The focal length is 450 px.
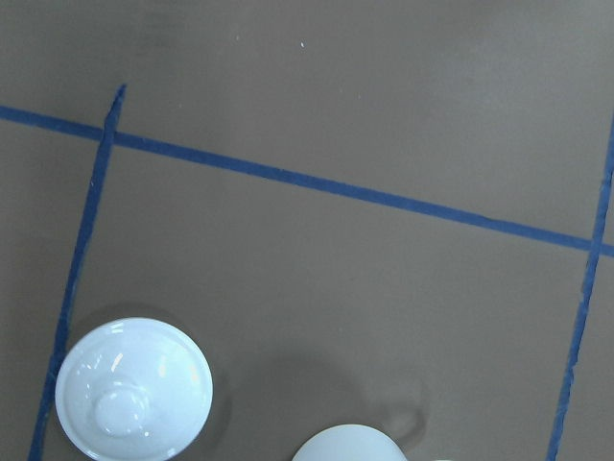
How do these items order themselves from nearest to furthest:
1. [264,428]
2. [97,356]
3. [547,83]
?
[97,356]
[264,428]
[547,83]

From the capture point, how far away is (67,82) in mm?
318

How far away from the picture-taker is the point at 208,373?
323 mm

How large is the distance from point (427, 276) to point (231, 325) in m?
0.155

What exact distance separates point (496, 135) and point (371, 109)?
10.2cm

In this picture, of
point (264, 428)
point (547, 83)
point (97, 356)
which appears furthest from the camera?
point (547, 83)

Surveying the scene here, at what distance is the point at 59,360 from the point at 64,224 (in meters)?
0.098

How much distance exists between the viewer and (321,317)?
339mm

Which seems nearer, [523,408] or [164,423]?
[164,423]

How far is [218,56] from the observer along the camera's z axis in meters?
0.329

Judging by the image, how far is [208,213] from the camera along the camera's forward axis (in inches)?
12.97

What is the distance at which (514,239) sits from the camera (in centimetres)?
35.6

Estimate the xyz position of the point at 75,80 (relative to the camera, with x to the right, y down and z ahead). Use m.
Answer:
(-0.166, -0.109, 0.319)

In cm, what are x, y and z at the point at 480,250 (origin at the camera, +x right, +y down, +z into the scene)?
(13.6, 1.3, 35.3)

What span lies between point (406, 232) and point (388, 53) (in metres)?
0.139

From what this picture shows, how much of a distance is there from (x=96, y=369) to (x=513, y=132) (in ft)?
1.176

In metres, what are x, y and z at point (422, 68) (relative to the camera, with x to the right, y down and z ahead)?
(0.089, -0.127, 0.346)

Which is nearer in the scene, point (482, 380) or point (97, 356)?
point (97, 356)

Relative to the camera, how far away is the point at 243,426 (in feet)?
1.097

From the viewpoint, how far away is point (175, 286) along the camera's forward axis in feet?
1.075

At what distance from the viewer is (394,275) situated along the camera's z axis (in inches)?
13.60

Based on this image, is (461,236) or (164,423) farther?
(461,236)

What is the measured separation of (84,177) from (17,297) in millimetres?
97
